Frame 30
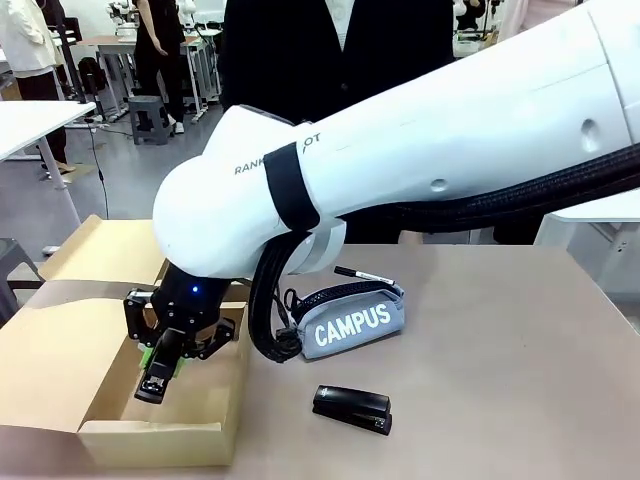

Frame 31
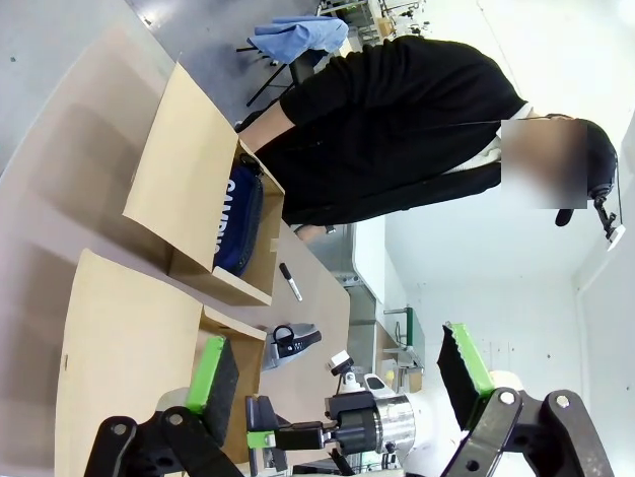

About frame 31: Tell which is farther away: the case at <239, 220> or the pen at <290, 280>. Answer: The pen.
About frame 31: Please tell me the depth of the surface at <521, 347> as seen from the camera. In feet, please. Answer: 10.2 feet.
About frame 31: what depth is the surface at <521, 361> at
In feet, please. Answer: 10.0 feet.
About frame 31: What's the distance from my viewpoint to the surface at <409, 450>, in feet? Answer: 1.5 feet.
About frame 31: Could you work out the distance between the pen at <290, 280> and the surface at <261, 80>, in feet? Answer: 7.5 feet.
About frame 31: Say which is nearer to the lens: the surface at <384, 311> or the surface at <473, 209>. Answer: The surface at <384, 311>.
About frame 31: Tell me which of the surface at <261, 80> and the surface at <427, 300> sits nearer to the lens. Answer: The surface at <261, 80>.
